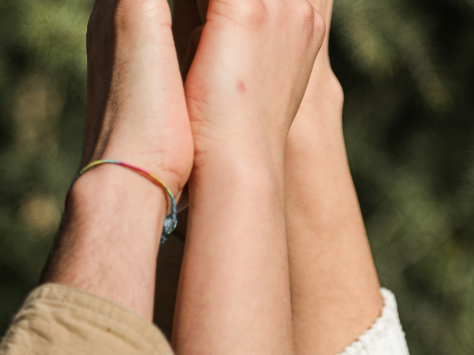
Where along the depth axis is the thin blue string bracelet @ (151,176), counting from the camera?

47 cm

